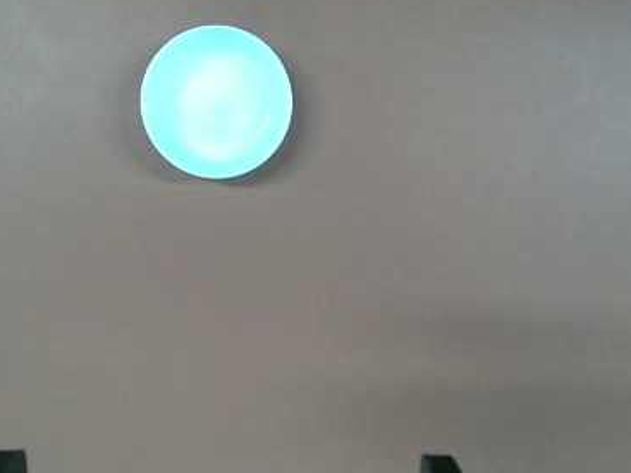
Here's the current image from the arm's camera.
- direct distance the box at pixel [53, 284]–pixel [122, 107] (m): Box not found
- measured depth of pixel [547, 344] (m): 0.621
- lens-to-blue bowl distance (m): 0.560
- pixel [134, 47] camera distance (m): 0.555
